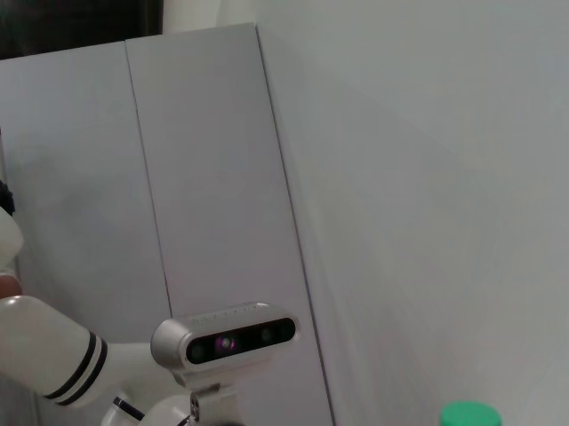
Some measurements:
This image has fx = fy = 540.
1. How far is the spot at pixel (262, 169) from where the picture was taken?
Approximately 96.0cm.
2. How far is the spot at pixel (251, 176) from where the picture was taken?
Approximately 95.4cm.
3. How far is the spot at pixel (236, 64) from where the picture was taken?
Approximately 97.4cm.
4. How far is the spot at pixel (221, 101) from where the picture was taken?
Approximately 96.0cm.
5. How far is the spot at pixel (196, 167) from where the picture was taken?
Approximately 93.7cm.
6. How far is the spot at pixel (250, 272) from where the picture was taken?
Approximately 93.4cm.
